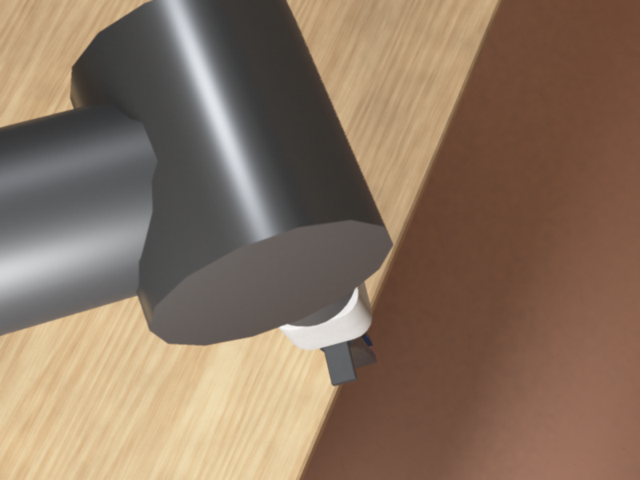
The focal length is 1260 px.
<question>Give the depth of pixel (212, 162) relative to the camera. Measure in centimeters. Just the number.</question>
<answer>42.2</answer>
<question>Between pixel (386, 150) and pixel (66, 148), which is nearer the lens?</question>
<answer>pixel (66, 148)</answer>
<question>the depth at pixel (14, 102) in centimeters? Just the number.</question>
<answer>95.5</answer>
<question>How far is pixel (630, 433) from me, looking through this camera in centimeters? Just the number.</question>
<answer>155.2</answer>
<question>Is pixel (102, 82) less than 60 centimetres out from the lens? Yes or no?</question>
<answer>Yes</answer>
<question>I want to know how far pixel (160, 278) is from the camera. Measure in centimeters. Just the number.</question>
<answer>42.7</answer>
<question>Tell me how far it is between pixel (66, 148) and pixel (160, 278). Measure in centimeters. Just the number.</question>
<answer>5.5</answer>
